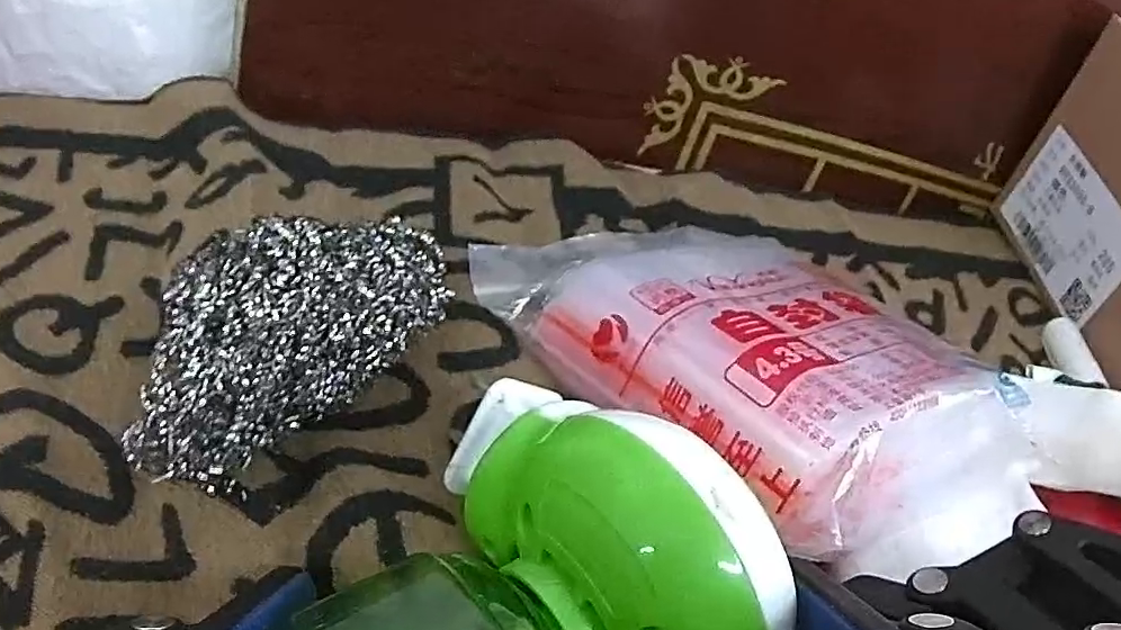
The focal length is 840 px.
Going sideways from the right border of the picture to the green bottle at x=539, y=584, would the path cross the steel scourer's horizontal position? No.
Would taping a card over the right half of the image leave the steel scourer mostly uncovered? Yes.
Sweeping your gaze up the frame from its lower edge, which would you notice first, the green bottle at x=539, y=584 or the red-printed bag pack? The green bottle.
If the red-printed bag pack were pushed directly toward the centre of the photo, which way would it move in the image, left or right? Left.
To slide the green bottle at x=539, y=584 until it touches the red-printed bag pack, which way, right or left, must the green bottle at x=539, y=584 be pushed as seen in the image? Right.
